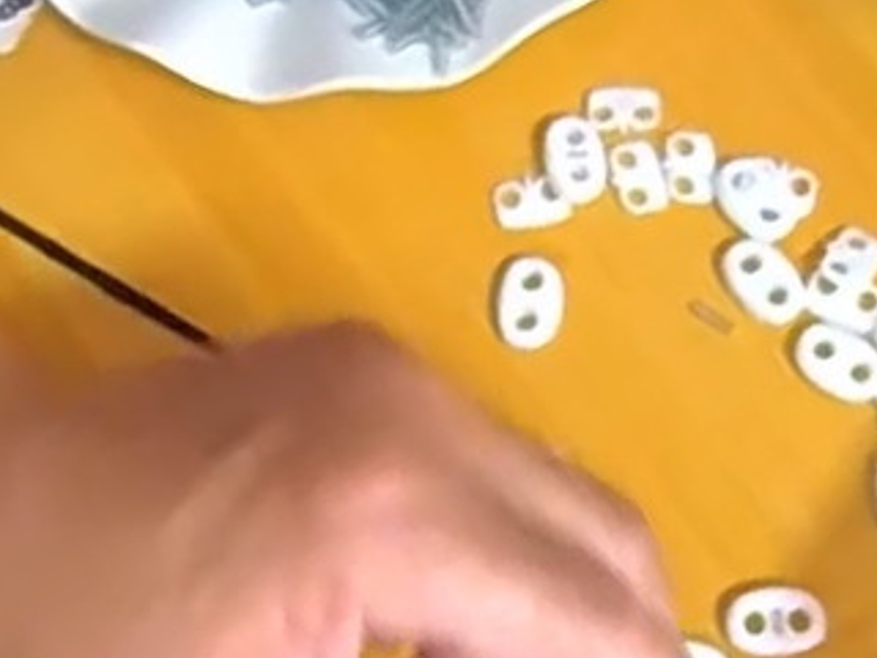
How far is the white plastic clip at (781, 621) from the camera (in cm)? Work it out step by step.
Edge pixels: (721, 622), (828, 623)
Real size ≈ 2.5 cm
Size in the image = √((828 − 721)² + (623 − 622)²) = 107 px
Focal length ≈ 1720 px
Depth = focal length × real size / size in the image = 1720 × 2.5 / 107 = 40.2 cm
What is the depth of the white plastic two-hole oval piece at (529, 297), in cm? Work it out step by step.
Edge pixels: (528, 254), (528, 352)
Real size ≈ 2.4 cm
Size in the image = 352 − 254 = 98 px
Depth = focal length × real size / size in the image = 1720 × 2.4 / 98 = 42.1 cm
